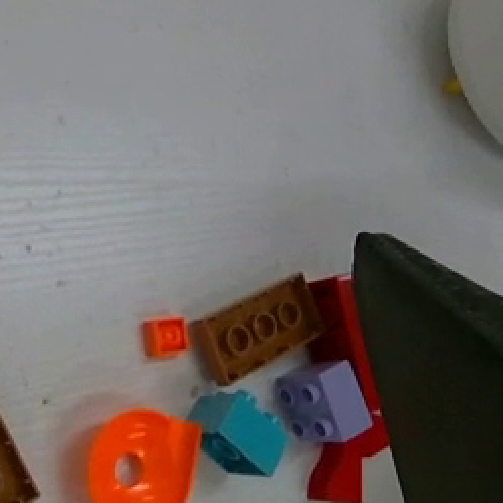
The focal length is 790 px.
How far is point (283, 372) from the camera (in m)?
0.378
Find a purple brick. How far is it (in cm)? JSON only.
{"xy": [324, 407], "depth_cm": 35.1}
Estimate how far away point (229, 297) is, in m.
0.376
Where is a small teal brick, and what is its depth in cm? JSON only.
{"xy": [243, 437], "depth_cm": 32.4}
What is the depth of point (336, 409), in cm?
34.9
